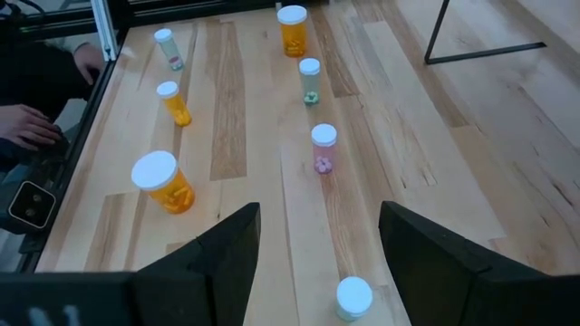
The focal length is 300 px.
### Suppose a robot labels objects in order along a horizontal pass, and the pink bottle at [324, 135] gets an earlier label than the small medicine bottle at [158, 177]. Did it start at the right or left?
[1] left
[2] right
2

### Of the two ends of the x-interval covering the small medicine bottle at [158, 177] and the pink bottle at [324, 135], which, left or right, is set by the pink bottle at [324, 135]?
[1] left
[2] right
2

